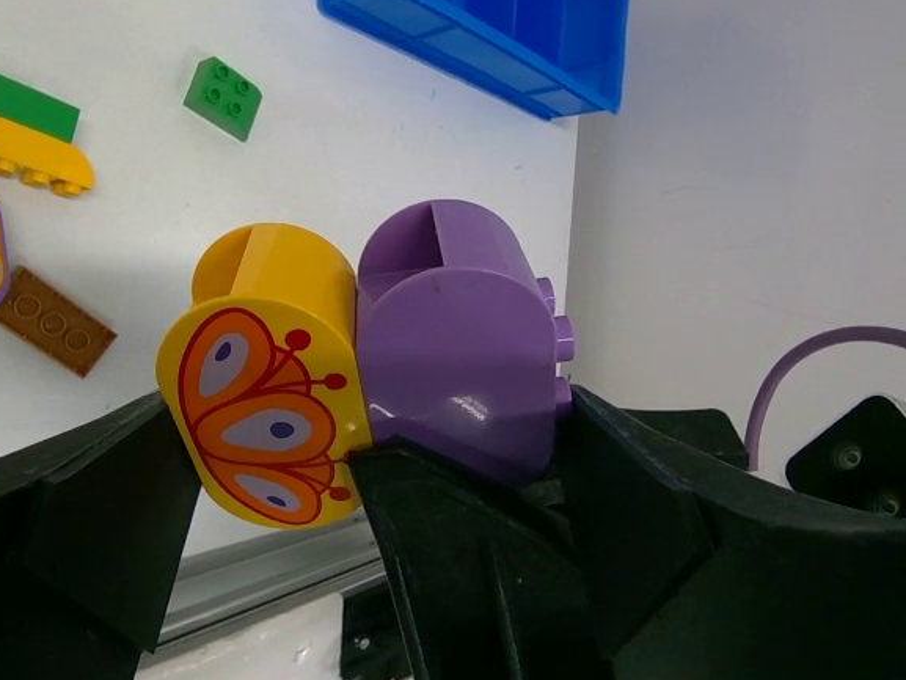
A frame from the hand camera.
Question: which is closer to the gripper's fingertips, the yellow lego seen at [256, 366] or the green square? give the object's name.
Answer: The yellow lego.

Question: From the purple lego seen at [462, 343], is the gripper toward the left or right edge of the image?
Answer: Left.

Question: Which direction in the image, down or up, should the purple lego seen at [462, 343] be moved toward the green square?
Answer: Up.

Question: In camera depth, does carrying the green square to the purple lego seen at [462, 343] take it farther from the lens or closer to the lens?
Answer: Closer.

